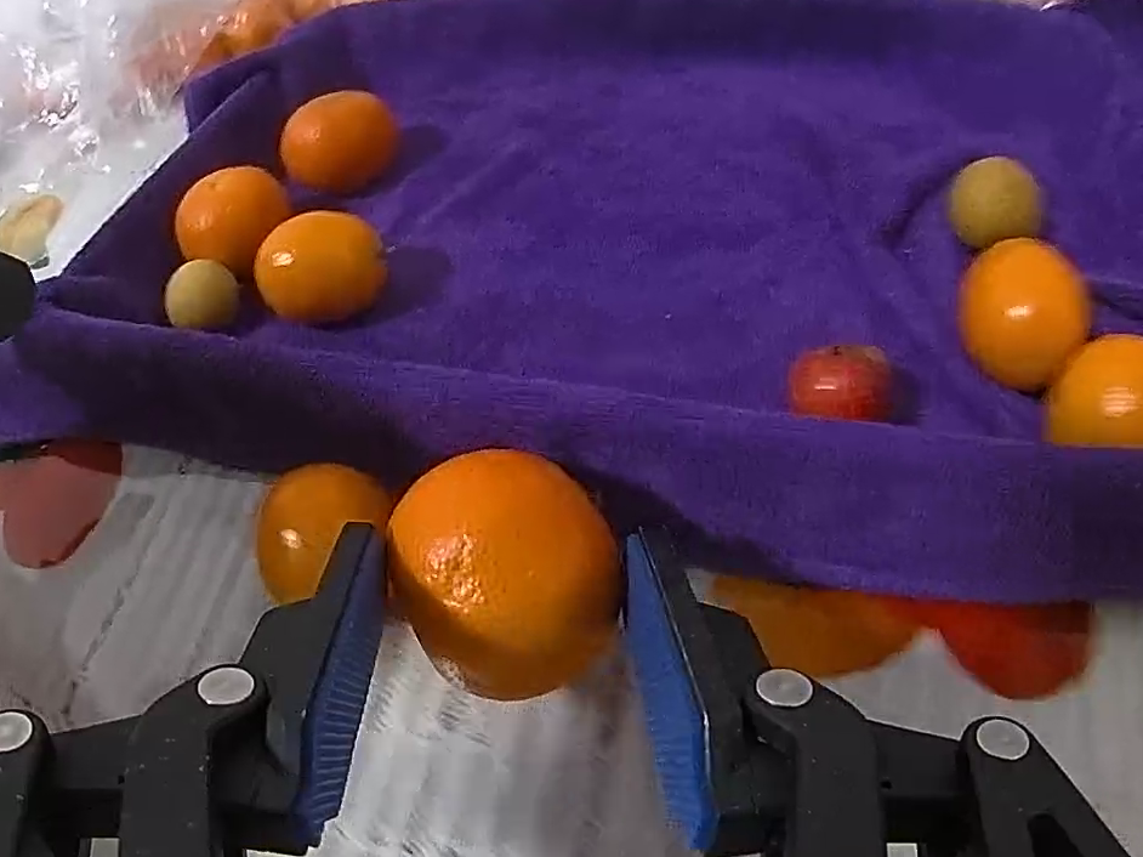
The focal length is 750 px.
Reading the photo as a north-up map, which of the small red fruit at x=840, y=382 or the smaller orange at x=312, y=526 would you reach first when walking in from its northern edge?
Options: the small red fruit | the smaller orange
the small red fruit
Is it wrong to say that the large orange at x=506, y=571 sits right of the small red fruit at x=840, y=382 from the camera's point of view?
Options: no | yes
yes
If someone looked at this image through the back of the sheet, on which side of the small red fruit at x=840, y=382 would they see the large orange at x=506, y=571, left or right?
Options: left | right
right
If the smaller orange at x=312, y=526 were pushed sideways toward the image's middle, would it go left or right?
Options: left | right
right
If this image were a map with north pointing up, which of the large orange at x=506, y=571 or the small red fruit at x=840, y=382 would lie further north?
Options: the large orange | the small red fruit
the small red fruit
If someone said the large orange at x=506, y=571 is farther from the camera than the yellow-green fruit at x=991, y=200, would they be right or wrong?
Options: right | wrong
wrong
